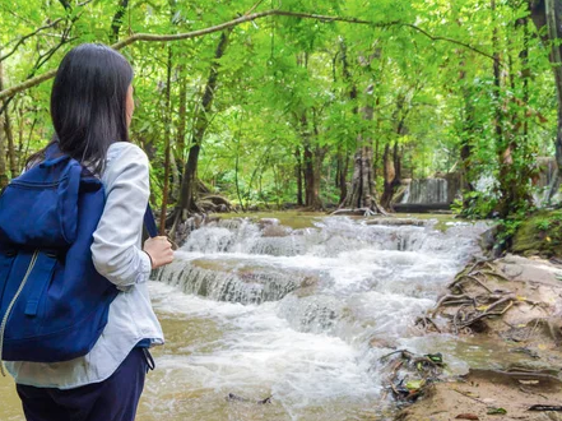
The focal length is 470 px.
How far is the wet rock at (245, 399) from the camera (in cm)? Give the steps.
Edge pixels: (226, 397), (271, 400)
Physical size ≈ 37.3 cm
Apparent size = √((271 - 226)² + (400 - 397)²) = 45 px
Depth = focal length · physical size / apparent size = 470 · 37.3 / 45 = 389.6 cm
